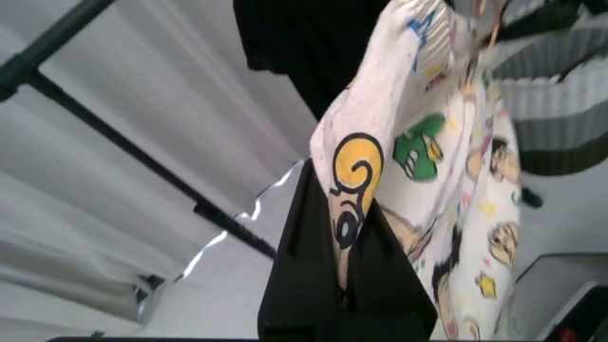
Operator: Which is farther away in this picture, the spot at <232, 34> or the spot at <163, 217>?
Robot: the spot at <163, 217>
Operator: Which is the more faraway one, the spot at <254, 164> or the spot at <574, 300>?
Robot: the spot at <254, 164>
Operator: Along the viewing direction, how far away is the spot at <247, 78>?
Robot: 131 cm
